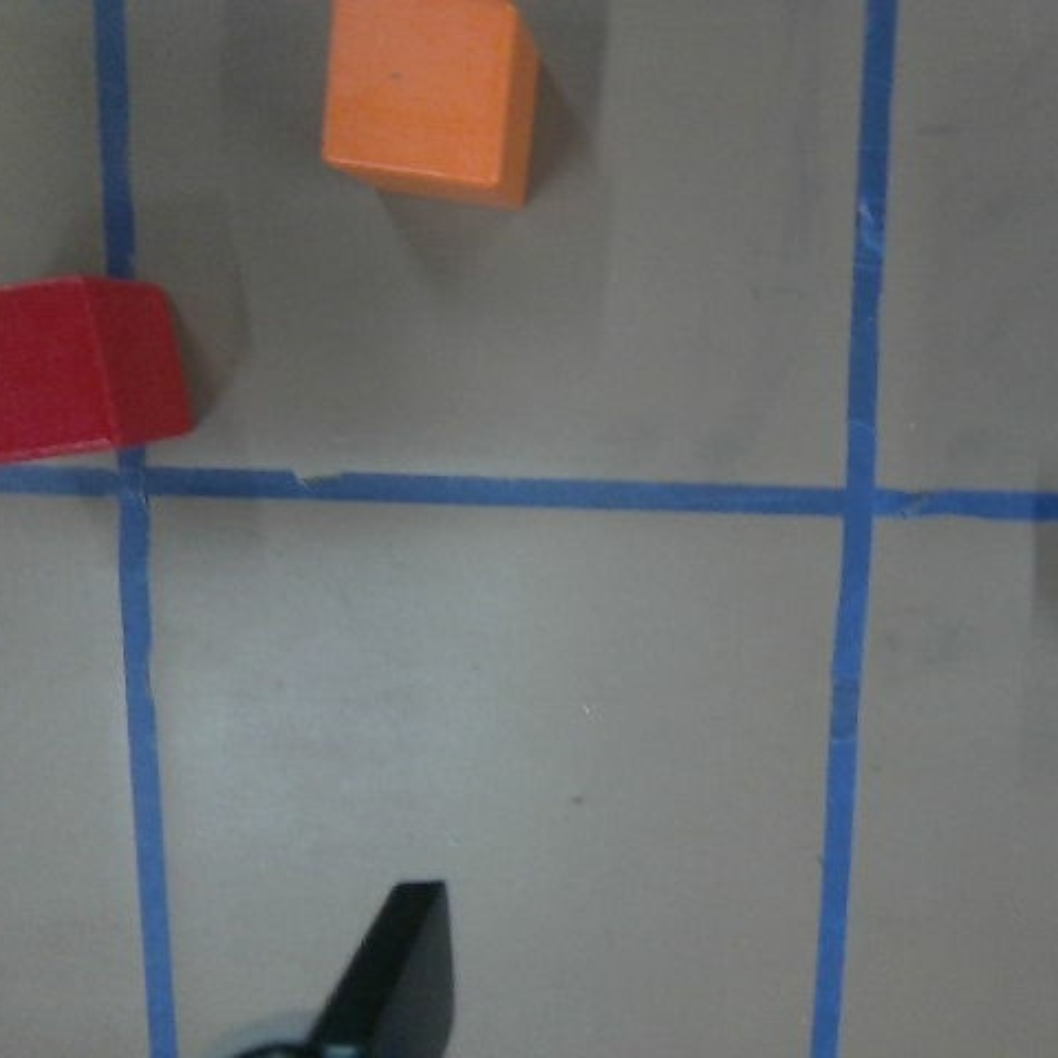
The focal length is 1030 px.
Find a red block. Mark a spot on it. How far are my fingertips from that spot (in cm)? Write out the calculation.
Where the fingertips would meet: pixel (754, 898), depth ≈ 16.0 cm
Red block: pixel (73, 358), depth ≈ 28.9 cm
Ahead = object depth − fingertip depth = 28.9 − 16.0 = 12.9 cm
Right of the fingertips ≈ -18.3 cm
Down from the fingertips ≈ -10.6 cm
Straight-line distance = √(ahead² + right² + down²) = √(12.9² + (-18.3)² + (-10.6)²) = 24.8 cm
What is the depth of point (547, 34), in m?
0.321
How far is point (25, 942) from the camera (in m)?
0.373
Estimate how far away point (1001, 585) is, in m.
0.353
